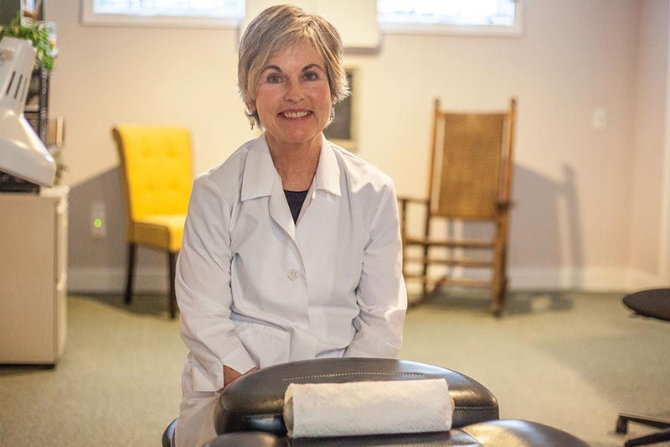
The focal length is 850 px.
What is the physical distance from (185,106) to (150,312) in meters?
1.26

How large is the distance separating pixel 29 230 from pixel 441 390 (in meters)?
2.41

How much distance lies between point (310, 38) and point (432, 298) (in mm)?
3466

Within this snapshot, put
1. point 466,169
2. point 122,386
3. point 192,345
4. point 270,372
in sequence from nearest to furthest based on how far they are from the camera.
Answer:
point 270,372 → point 192,345 → point 122,386 → point 466,169

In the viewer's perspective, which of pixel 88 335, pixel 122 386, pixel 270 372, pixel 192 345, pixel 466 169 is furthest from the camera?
pixel 466 169

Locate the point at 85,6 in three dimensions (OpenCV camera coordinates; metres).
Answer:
(-1.42, -1.23, 4.86)

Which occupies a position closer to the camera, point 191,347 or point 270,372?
point 270,372

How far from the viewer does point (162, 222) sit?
431 cm

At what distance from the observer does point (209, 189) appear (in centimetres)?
162

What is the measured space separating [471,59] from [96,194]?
7.72 ft

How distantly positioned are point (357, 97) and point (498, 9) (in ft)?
3.32

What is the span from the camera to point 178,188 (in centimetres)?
472

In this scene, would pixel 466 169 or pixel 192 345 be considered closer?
pixel 192 345

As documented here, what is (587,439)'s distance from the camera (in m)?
2.63

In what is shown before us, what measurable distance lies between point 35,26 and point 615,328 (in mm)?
2991

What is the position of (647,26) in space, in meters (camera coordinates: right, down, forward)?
(1.88, -1.18, 5.12)

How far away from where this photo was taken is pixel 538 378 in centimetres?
333

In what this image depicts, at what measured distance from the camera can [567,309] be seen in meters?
4.70

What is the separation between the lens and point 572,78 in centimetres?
520

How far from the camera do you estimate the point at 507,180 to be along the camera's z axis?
4727 millimetres

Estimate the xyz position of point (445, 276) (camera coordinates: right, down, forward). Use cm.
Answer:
(66, 31, 509)

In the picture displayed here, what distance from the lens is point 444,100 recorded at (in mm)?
5141

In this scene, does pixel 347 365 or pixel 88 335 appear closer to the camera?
pixel 347 365
